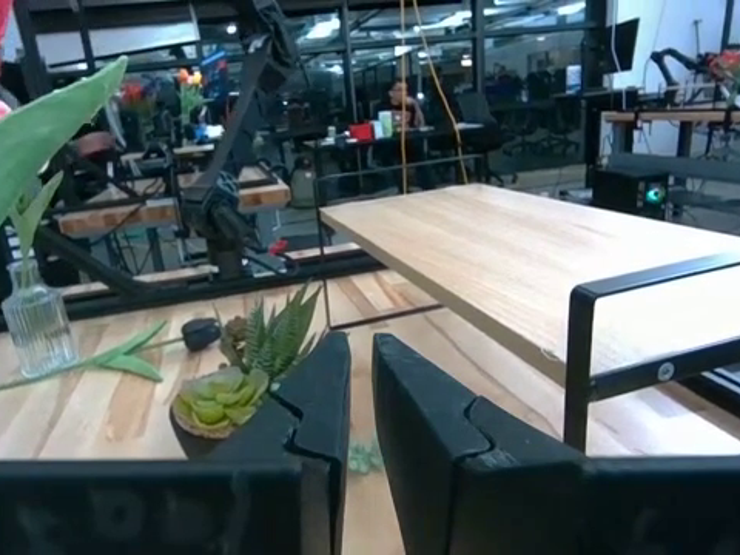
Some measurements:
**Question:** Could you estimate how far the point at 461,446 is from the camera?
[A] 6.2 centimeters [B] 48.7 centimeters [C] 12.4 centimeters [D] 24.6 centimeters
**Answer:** [A] 6.2 centimeters

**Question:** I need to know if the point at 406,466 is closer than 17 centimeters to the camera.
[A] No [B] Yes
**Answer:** [B] Yes

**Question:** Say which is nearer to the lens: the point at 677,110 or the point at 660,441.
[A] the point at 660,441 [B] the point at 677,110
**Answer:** [A] the point at 660,441

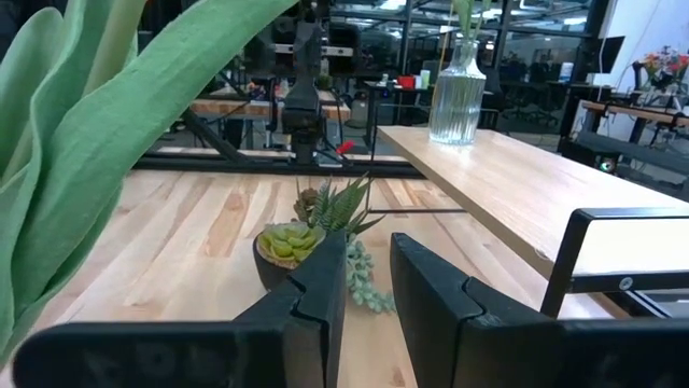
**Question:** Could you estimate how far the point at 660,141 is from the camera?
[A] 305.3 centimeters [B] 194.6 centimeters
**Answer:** [A] 305.3 centimeters

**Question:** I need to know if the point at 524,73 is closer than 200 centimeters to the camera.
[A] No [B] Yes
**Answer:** [A] No

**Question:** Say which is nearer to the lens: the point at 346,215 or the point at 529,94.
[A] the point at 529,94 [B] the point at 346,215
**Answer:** [B] the point at 346,215

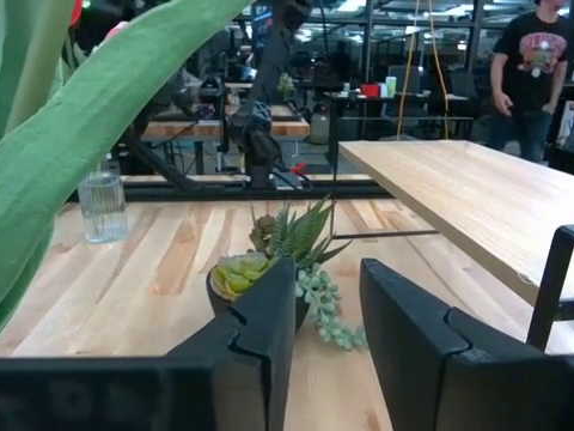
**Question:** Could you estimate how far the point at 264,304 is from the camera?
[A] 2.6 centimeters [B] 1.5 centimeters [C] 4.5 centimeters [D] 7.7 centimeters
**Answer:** [D] 7.7 centimeters

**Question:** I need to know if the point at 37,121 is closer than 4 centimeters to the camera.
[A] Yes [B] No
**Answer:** [B] No

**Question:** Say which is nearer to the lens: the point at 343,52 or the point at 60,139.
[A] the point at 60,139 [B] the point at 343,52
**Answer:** [A] the point at 60,139

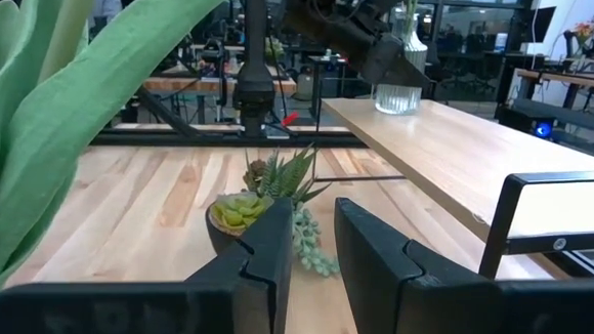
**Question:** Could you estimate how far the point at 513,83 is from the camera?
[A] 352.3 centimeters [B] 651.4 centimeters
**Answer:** [A] 352.3 centimeters

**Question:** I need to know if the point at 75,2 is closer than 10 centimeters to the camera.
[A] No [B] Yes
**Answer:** [B] Yes

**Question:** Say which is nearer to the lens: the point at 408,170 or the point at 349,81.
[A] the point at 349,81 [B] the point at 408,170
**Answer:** [B] the point at 408,170

